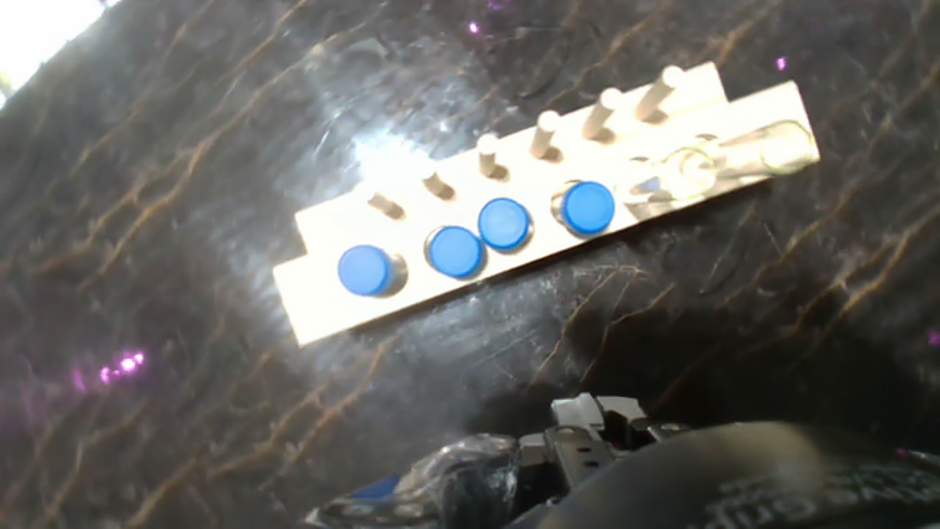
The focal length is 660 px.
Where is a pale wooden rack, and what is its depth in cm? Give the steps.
Pixel: (325, 300)
Edges: (275, 281), (799, 95)
Size in the image = sqrt((799 - 275)^2 + (281 - 95)^2) = 556 px
Actual size: about 23.8 cm
Distance = focal length * actual size / size in the image = 660 * 23.8 / 556 = 28.3 cm
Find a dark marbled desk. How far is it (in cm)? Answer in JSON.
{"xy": [175, 162], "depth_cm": 36.5}
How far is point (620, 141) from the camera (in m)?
0.353
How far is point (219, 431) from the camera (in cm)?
36.7
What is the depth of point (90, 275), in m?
0.366
